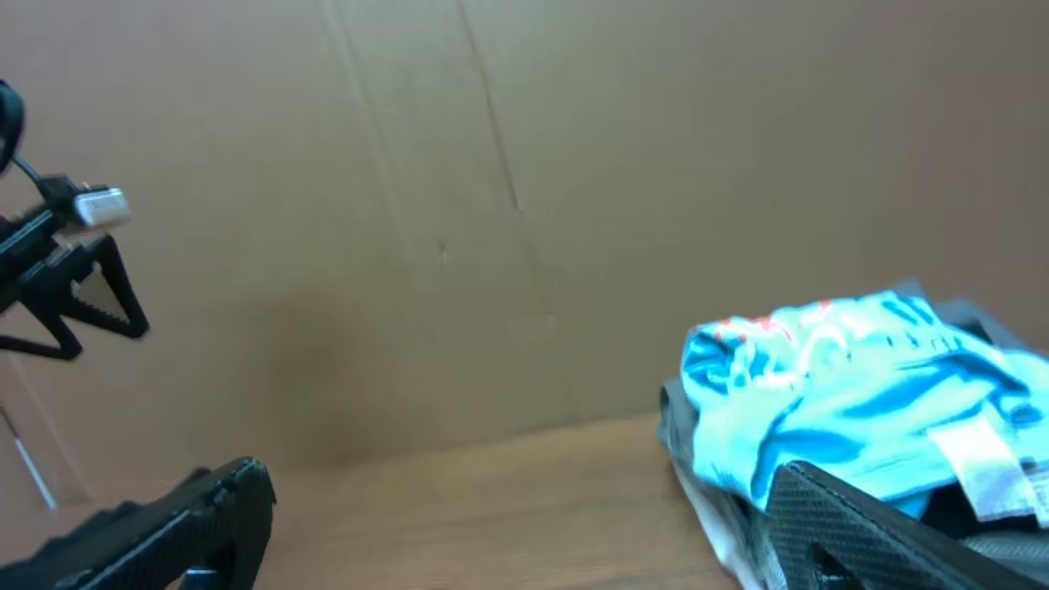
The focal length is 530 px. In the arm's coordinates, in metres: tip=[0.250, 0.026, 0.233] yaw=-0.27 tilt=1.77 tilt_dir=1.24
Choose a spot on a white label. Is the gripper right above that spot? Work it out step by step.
White label: at (992, 477)
Going straight down, the gripper lands: below the picture
Offset right in the picture ≈ 0.199 m
Offset up in the picture ≈ 0.151 m
Picture right, in the arm's axes = (cos(yaw), sin(yaw)) = (cos(-0.27), sin(-0.27)) = (0.964, -0.267)
Picture up, in the arm's axes = (-sin(yaw), cos(yaw)) = (0.267, 0.964)
Move = offset right × picture right + offset up × picture up = 0.199 × (0.964, -0.267) + 0.151 × (0.267, 0.964) = (0.232, 0.092) m
Target = tip + move = (0.250, 0.026) + (0.232, 0.092) = (0.482, 0.118) m
Length of the move = √(0.232² + 0.092²) = 0.250 m
Lined up (within 0.02 m)? 0.250 ≥ 0.02, so no
